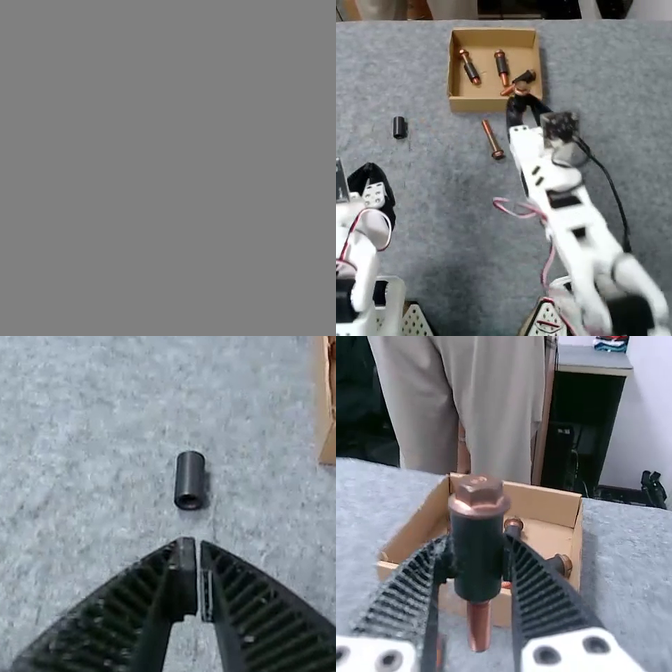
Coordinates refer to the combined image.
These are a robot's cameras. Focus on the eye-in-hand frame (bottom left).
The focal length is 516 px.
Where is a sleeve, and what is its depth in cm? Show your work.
Location: (189, 478)
Edge pixels: (190, 450), (190, 509)
Size in the image = 509 - 450 = 59 px
Physical size ≈ 3.7 cm
Depth = focal length · physical size / size in the image = 516 · 3.7 / 59 = 32.4 cm
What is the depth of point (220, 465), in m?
0.348
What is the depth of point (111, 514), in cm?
32.2
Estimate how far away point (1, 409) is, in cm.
37.6
